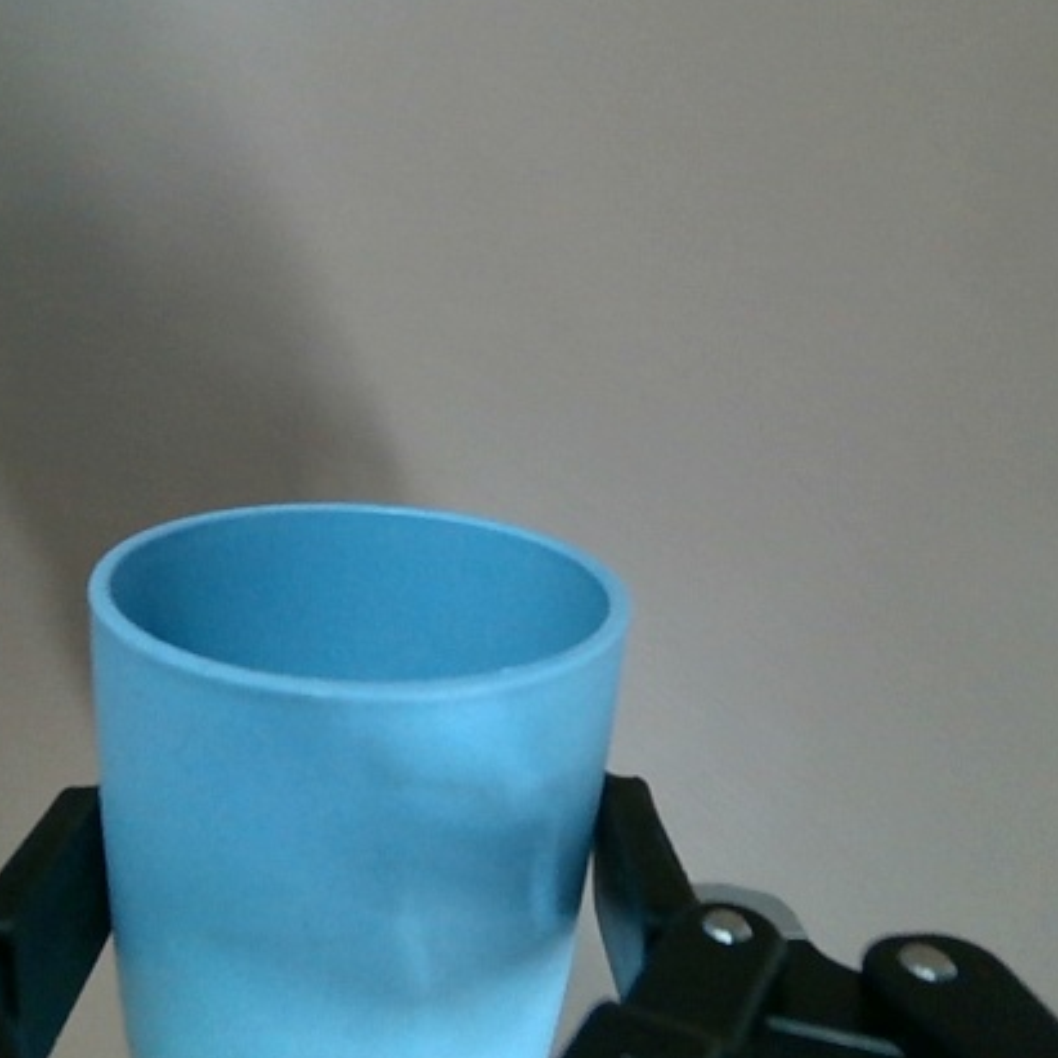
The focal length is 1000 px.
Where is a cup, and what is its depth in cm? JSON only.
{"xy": [353, 701], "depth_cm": 11.5}
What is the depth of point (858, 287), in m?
0.270
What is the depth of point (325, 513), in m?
0.180
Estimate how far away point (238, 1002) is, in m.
0.127
